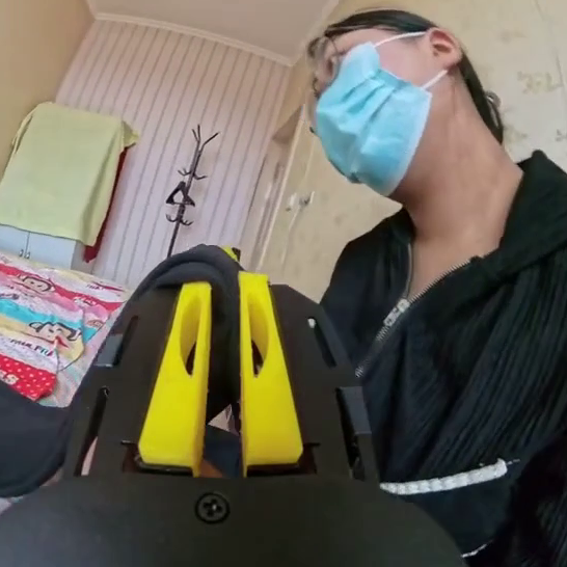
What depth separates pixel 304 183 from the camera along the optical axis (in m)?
1.517

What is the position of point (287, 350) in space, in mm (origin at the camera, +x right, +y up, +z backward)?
(1, -20, -89)

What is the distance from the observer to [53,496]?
0.122 feet

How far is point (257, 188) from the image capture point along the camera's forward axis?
8.451 ft

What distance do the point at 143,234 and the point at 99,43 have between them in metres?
1.960

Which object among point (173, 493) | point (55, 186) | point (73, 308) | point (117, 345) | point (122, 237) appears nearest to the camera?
point (173, 493)

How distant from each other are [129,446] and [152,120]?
2795 millimetres

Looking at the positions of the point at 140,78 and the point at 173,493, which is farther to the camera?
the point at 140,78

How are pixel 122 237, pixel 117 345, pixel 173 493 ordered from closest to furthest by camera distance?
1. pixel 173 493
2. pixel 117 345
3. pixel 122 237

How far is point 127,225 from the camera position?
2.304 metres

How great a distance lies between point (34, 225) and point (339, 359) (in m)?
2.411

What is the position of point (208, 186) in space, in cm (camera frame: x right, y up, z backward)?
(-64.4, 85.9, -243.6)

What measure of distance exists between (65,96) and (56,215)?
126.6 centimetres

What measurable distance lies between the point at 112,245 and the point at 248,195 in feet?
4.337

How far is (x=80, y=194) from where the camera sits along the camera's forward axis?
177.3 centimetres

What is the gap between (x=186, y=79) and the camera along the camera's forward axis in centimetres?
216.8

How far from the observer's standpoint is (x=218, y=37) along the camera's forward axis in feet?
6.947

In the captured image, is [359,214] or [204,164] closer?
[359,214]

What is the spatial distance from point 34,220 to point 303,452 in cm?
243.0

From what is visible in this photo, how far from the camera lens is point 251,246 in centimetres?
246.5

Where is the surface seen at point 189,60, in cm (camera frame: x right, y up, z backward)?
(-76.8, 205.2, -212.8)

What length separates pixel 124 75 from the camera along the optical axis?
77.89 inches

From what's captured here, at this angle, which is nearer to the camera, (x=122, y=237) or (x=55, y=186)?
(x=55, y=186)
